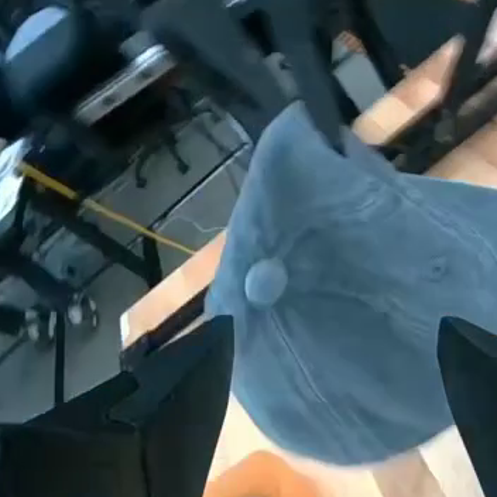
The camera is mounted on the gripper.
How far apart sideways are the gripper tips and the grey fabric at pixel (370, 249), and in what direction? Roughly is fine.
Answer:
right by 14 mm
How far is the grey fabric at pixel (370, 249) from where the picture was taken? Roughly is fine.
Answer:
152 mm
